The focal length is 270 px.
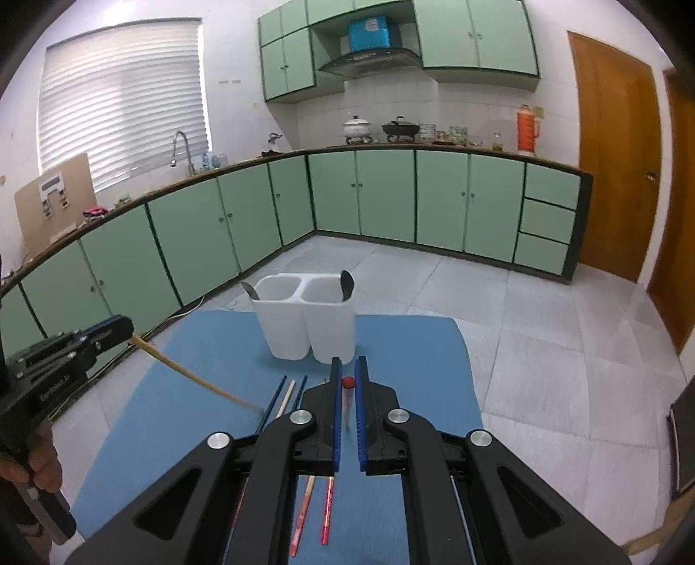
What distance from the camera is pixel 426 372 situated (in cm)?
37.7

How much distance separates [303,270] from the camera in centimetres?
180.0

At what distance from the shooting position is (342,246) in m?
2.118

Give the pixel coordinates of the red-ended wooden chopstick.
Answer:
(346, 398)

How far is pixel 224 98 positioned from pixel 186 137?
515mm

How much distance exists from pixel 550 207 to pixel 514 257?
17.04 inches

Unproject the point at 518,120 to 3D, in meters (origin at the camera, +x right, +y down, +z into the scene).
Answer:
(1.054, -1.083, 1.119)

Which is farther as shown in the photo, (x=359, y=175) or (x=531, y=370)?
(x=359, y=175)

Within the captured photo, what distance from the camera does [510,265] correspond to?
1570mm

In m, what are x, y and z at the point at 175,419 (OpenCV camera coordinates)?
(-0.268, 0.192, 0.318)

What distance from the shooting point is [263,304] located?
35.2 cm

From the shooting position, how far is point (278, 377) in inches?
15.45

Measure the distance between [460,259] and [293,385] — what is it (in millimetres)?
1689

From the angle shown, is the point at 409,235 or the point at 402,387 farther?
the point at 409,235

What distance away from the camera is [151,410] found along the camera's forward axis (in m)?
0.326

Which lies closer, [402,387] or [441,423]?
[441,423]

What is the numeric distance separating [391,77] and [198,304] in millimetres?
2368

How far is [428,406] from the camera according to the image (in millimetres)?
327
